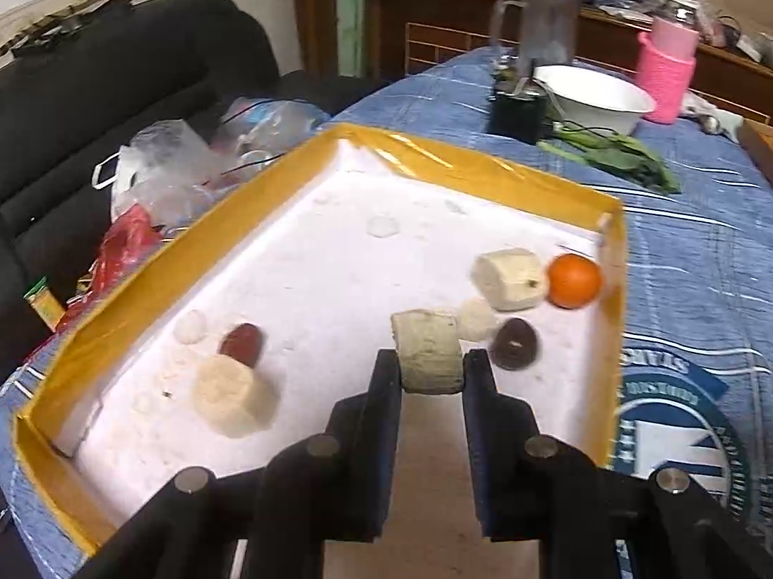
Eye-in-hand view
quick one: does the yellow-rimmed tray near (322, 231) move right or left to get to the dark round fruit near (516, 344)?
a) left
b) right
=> b) right
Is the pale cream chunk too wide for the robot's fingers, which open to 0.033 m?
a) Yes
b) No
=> b) No
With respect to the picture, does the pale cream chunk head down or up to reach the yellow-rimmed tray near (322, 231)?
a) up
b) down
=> a) up
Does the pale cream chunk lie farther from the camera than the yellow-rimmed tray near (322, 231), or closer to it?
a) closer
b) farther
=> a) closer
